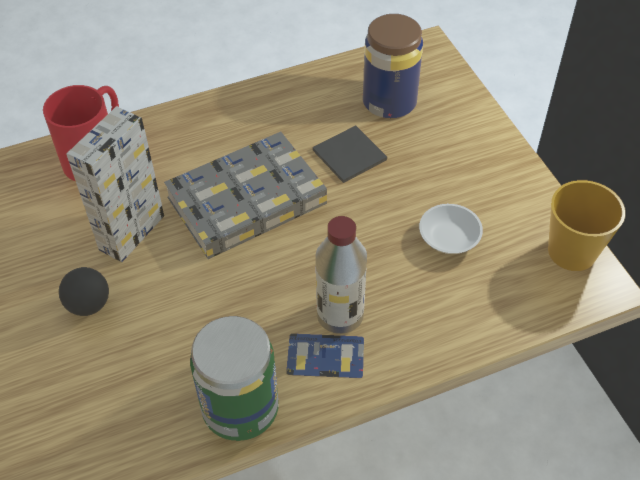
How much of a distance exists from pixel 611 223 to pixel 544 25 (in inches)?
61.48

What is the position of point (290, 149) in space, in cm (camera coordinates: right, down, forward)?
(-3.9, -11.8, 117.9)

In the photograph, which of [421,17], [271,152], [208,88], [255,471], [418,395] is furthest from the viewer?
[421,17]

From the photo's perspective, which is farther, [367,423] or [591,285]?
[367,423]

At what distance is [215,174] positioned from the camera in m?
1.153

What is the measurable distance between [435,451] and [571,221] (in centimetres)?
75.7

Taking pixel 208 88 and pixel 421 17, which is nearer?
pixel 208 88

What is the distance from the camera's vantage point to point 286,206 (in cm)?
112.0

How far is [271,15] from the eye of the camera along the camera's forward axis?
2.528 metres

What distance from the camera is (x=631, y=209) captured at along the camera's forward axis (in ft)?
4.966

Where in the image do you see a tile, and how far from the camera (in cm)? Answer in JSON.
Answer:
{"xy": [349, 153], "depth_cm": 120.6}

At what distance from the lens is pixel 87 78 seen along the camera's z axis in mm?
2376

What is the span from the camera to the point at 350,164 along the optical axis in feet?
3.917

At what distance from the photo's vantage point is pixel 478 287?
42.52 inches

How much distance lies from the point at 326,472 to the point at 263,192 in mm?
762

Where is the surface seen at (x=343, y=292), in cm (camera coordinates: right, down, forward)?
(2.5, 5.7, 97.5)

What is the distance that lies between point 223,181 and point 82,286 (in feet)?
0.758

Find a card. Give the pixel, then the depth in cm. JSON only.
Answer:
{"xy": [325, 355], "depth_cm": 102.4}

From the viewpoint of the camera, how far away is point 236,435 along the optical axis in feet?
3.101
